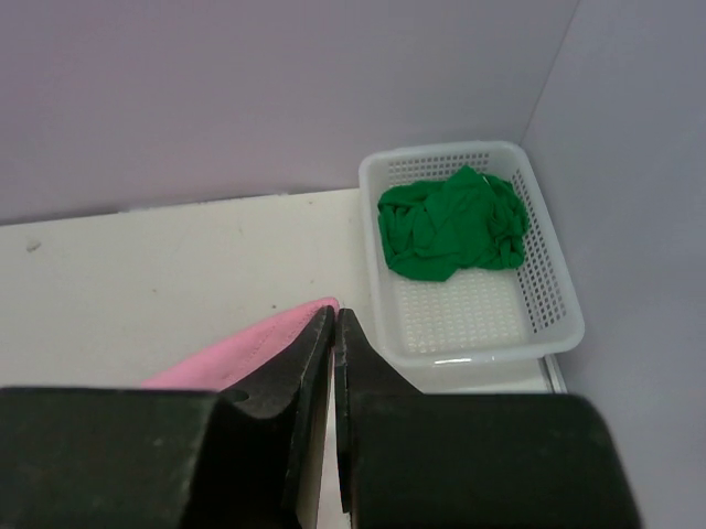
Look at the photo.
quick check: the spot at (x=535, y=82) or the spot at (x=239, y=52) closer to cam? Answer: The spot at (x=239, y=52)
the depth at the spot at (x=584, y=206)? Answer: 556 millimetres
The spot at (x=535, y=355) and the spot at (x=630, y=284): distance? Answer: 135 millimetres
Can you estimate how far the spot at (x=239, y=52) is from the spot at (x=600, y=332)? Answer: 580 millimetres
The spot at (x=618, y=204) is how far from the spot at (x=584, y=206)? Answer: 70 millimetres
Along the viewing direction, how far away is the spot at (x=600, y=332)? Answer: 550 millimetres
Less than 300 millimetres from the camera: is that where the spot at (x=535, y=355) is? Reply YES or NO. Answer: NO
